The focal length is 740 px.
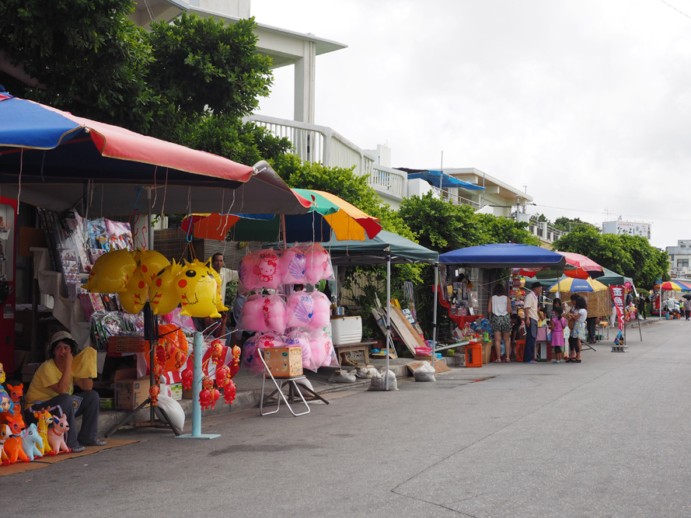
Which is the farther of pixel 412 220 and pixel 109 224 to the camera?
pixel 412 220

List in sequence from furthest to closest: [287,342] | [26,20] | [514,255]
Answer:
[514,255], [287,342], [26,20]

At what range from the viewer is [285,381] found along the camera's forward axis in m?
9.95

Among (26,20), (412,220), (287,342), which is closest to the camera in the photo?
(26,20)

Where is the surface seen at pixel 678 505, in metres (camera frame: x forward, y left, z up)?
(5.15, -2.30, -1.71)

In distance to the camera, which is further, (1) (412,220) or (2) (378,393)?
(1) (412,220)

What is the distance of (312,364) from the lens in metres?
10.3

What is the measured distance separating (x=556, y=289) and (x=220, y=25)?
18.0 metres

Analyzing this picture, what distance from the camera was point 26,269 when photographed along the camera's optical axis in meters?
10.2

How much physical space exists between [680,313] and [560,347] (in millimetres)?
51862

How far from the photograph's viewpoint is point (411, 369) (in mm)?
14533

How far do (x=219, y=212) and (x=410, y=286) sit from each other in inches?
388

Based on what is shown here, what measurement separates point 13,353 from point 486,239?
14.6 metres

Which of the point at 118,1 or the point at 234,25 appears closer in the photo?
the point at 118,1

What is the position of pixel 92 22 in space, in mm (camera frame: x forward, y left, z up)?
(8219, 2839, 2656)

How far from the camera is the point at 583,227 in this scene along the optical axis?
144 ft

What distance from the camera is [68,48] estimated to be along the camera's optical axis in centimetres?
849

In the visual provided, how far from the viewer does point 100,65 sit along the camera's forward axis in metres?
8.93

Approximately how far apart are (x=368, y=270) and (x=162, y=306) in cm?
1046

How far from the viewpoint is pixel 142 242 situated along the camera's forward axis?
12580 mm

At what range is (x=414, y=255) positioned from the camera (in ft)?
43.0

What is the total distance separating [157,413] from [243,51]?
5180mm

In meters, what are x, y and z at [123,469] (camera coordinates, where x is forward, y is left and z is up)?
(6.35, 1.93, -1.83)
